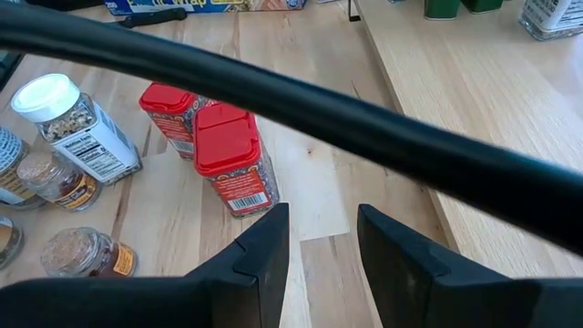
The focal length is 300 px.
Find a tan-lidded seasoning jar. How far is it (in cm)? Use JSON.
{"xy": [49, 174], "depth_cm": 25.7}
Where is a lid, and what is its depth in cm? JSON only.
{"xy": [47, 96], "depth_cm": 22.9}
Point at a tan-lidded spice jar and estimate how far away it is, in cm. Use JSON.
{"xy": [82, 251], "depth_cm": 20.4}
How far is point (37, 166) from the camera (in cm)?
25.5
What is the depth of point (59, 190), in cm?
26.8
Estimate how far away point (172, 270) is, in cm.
24.7
